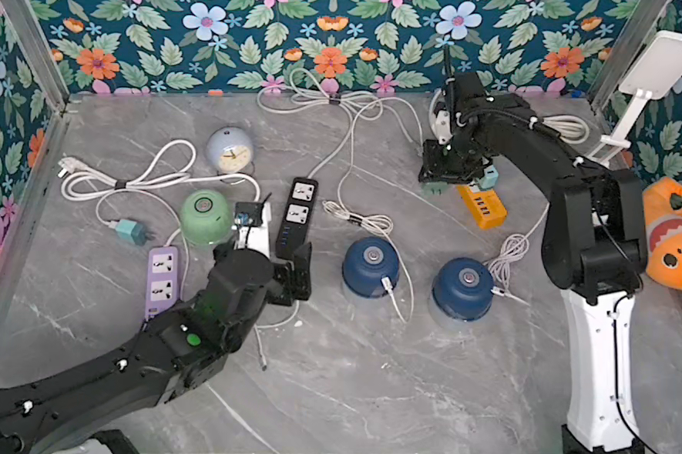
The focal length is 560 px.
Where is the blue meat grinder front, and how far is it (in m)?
(461, 286), 0.832 m
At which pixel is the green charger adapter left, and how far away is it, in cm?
(132, 232), 97.2 cm
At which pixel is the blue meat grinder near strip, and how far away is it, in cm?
(367, 262), 85.7 cm
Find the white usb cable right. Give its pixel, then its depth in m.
(379, 221), 1.009 m
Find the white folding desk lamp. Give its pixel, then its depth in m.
(666, 58), 0.838 m
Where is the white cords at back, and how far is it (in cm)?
(301, 93), 122.4 cm
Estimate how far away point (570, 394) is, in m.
0.684
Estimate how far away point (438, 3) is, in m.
1.095
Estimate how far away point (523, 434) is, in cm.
80.8
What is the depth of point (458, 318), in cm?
84.5
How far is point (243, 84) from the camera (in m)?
1.246
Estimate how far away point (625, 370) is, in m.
0.638
